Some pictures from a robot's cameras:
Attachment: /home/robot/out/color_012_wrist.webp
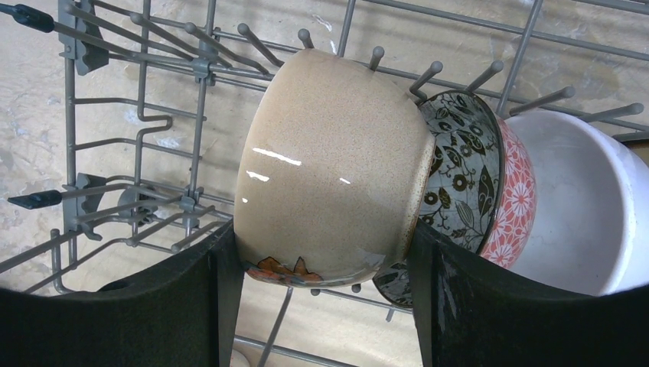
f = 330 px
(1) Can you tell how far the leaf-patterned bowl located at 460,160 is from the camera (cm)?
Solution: 13.3 cm
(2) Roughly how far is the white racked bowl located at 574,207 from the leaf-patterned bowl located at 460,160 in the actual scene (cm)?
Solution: 5.4 cm
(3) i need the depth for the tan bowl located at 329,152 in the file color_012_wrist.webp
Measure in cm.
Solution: 11.2 cm
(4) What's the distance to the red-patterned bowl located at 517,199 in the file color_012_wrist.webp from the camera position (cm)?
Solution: 13.1 cm
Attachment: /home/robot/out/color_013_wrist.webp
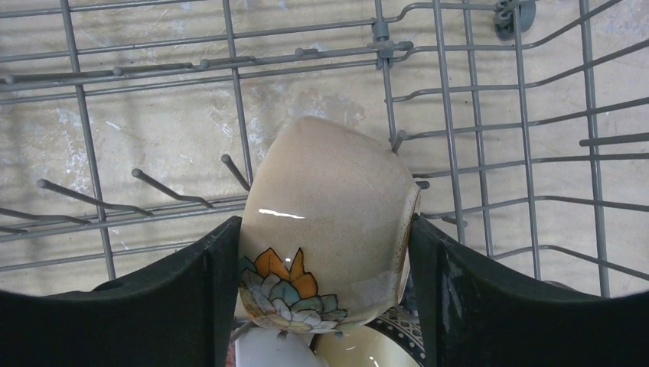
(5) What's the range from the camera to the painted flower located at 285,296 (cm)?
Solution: 12.8 cm
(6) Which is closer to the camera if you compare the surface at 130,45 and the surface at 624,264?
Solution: The surface at 130,45
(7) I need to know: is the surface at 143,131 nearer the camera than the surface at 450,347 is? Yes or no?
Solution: No
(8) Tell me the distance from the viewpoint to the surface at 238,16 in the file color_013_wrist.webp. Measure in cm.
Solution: 26.4 cm
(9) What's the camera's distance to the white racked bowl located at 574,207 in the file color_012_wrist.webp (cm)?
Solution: 13.8 cm
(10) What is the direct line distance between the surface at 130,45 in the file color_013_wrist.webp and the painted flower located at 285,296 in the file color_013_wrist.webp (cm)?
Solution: 24.8 cm
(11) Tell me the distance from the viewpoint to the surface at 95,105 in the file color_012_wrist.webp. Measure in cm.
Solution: 27.9 cm
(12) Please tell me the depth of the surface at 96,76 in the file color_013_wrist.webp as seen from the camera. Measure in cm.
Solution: 25.8 cm
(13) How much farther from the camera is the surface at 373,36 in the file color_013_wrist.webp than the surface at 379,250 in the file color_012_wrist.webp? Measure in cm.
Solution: 14.2 cm
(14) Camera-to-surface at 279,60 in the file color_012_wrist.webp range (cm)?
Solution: 24.6 cm
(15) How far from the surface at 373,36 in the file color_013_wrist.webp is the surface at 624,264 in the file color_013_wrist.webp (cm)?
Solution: 30.7 cm
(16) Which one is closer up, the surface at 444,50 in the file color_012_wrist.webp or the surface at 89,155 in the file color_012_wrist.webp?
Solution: The surface at 444,50 in the file color_012_wrist.webp
